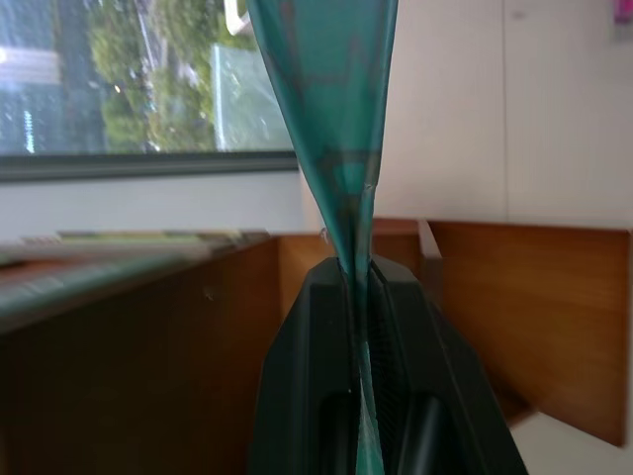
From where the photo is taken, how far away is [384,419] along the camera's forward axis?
0.07 metres

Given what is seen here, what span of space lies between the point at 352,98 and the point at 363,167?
17 mm

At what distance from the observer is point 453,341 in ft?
0.22

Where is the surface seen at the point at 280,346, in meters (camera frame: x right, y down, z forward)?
(-0.006, 0.019, 0.067)

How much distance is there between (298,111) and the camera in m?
0.09

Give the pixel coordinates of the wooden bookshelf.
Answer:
(534,317)

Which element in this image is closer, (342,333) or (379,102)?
(342,333)

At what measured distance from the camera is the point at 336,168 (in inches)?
3.46

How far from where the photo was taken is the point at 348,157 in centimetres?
8.8

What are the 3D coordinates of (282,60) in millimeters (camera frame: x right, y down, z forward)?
(-8, -42, 91)

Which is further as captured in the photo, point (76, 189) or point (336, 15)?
point (76, 189)

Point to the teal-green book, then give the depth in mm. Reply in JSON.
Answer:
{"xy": [331, 119], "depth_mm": 89}

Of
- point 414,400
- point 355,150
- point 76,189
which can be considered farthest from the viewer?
point 76,189

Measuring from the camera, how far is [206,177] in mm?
876

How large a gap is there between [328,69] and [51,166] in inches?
35.60

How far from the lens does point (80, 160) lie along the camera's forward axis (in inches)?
31.72

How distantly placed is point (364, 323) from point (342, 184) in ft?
0.10

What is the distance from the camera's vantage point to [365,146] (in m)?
0.09
